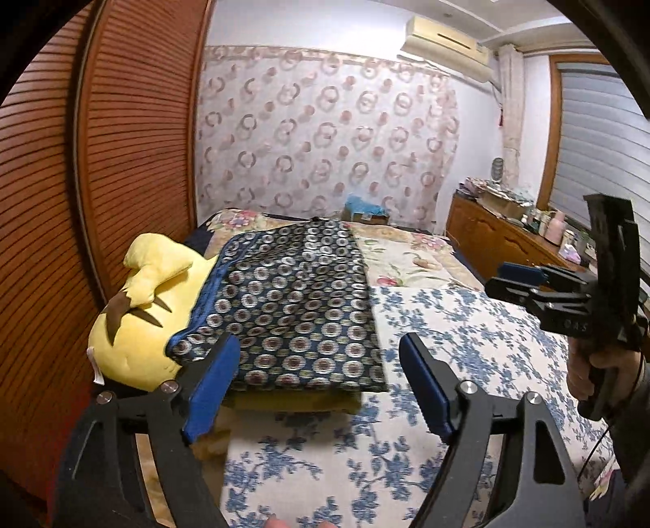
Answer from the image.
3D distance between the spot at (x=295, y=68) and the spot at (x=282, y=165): 0.9 meters
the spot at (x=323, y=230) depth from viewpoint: 0.4 meters
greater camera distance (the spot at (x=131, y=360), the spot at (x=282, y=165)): The spot at (x=282, y=165)
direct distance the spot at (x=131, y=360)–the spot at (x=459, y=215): 2.5 meters
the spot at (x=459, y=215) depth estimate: 2.0 meters
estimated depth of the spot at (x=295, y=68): 1.5 meters
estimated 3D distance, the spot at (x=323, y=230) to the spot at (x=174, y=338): 0.3 meters
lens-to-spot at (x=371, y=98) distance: 1.7 meters
